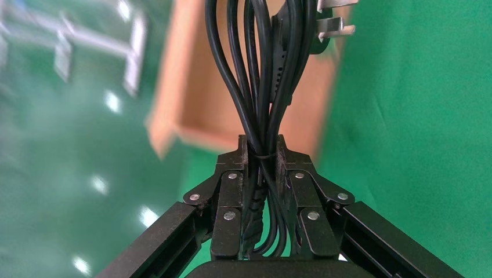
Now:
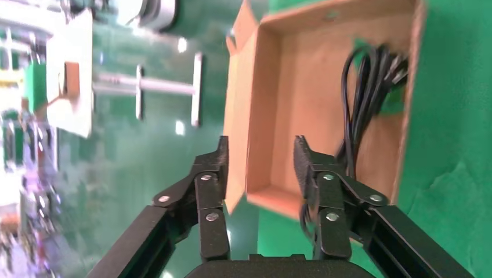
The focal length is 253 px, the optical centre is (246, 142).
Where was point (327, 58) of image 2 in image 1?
hidden
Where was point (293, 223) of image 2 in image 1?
hidden
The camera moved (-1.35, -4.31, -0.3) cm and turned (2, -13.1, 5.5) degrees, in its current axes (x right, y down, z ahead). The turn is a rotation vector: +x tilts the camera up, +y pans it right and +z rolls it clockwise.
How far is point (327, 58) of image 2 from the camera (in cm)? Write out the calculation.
Same point in image 1: hidden, so can't triangulate
Estimated depth ~ 29.3 cm
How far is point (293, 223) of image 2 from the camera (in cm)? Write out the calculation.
Same point in image 1: hidden, so can't triangulate
Estimated depth ~ 34.9 cm
